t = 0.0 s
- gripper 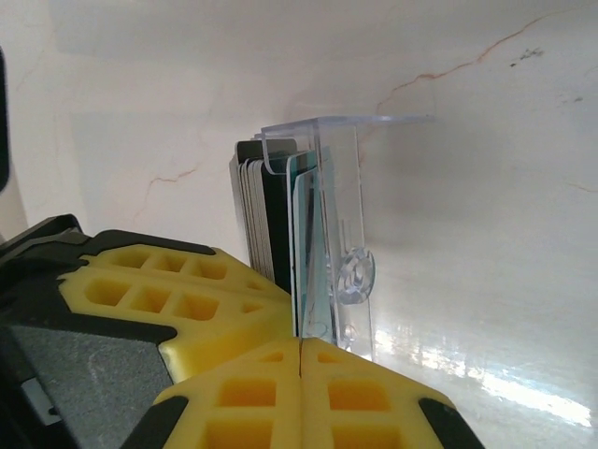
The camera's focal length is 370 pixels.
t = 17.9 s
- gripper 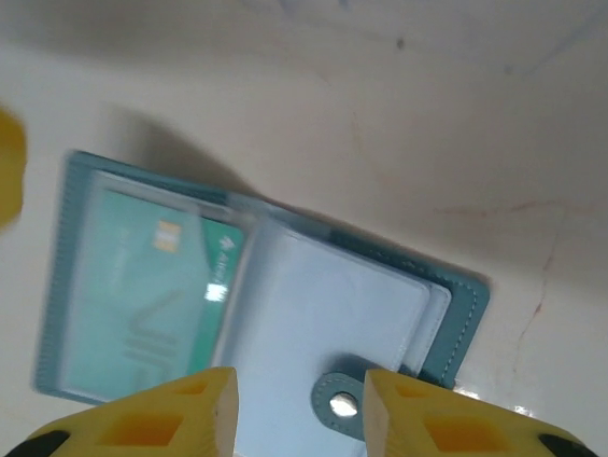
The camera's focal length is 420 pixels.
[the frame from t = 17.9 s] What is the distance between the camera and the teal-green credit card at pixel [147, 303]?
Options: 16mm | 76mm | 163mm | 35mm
163mm
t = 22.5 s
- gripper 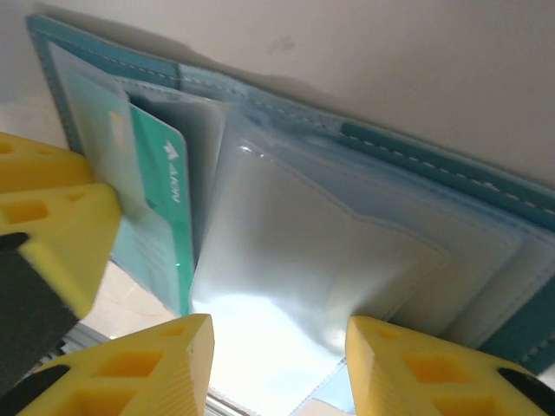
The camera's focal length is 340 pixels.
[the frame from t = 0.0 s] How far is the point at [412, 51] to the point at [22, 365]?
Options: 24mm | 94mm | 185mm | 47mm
185mm
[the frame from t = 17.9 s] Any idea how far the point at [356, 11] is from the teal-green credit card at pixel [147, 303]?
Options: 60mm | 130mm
130mm
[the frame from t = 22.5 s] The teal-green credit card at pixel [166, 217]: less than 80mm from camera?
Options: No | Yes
No
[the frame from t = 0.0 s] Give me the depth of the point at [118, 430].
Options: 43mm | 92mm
92mm
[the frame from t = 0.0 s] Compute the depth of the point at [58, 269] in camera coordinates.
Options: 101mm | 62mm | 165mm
101mm
